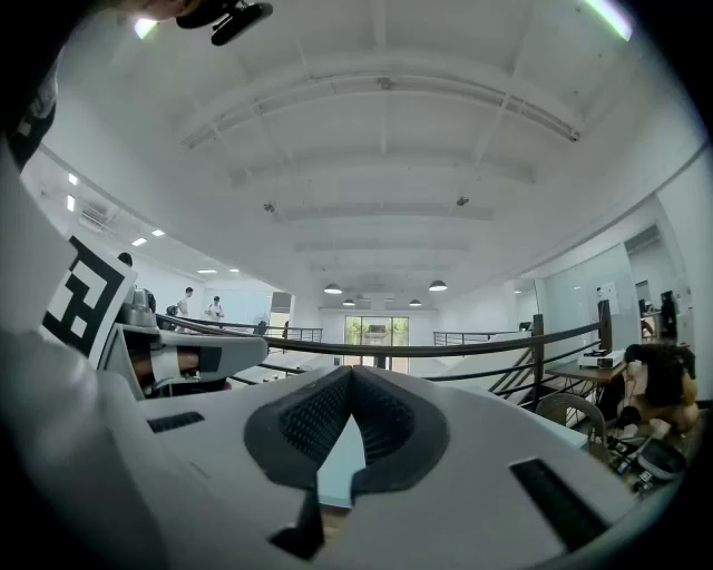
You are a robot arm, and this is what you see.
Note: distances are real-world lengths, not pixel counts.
Between the spot at (281, 167) and the spot at (303, 128), the distance is 0.89 metres.
The depth offset of the spot at (304, 174) relative to the spot at (303, 128) is 0.85 metres.
The extra depth of the spot at (449, 244) over the spot at (507, 304) is 1.29 metres.
Of the spot at (217, 364) and the spot at (281, 167), the more distant from the viewpoint is the spot at (281, 167).
Along the camera's viewing axis, the spot at (427, 155) is 2.29 metres out.
